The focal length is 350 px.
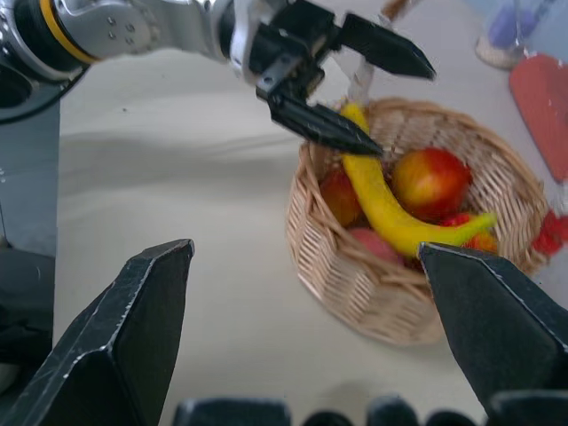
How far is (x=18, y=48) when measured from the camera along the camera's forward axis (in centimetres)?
25.2

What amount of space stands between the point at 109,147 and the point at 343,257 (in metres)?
0.29

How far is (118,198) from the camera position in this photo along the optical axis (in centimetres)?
34.6

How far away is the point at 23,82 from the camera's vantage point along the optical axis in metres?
0.28

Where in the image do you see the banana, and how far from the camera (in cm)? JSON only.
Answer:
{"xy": [383, 207], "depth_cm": 27.7}

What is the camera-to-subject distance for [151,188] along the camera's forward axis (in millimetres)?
357

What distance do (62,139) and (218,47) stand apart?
0.804 ft

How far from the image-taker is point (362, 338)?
0.29 metres

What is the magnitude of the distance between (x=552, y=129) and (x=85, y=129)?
58.9 cm

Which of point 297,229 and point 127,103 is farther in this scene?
point 127,103

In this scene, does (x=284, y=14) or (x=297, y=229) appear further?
(x=297, y=229)

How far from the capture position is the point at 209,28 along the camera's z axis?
23.3 cm

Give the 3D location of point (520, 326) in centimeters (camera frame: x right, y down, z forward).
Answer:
(4.4, 2.1, 6.4)

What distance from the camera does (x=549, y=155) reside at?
0.46 metres

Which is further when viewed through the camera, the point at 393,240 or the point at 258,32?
the point at 393,240

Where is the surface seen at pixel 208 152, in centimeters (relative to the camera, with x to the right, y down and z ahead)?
(-8.1, -6.8, 39.5)

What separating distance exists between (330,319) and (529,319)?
9.66 inches

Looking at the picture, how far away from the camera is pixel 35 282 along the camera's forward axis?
1.399ft
